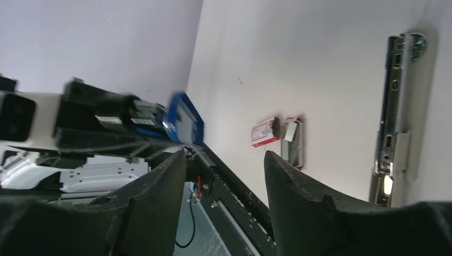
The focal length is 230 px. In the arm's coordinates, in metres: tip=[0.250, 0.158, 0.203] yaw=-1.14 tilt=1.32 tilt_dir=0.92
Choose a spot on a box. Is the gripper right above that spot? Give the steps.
Box: pixel (266, 130)
Going straight down, the gripper lands at: (373, 155)
Error right in the picture ≈ -0.185 m
Error up in the picture ≈ 0.046 m
Picture right, in the arm's axes = (cos(yaw), sin(yaw)) = (cos(-1.14), sin(-1.14)) = (0.418, -0.909)
Picture up, in the arm's axes = (-sin(yaw), cos(yaw)) = (0.909, 0.418)
Move = error right * picture right + error up * picture up = -0.185 * (0.418, -0.909) + 0.046 * (0.909, 0.418) = (-0.036, 0.187) m
Goal = tip + move = (0.250, 0.158) + (-0.036, 0.187) = (0.214, 0.345) m
Distance to move = sqrt((-0.036)^2 + 0.187^2) = 0.190 m
Lined up (within 0.02 m)? 0.190 >= 0.02, so no
